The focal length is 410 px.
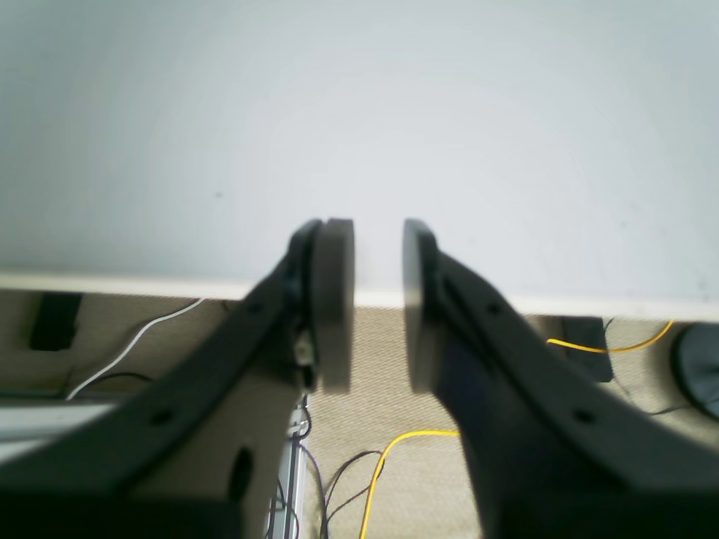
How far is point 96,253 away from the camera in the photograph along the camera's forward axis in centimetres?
15.7

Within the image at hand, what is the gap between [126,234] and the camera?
158mm

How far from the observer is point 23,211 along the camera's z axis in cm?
16.4

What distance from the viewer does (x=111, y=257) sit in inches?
6.16

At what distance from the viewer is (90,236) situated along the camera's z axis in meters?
0.16
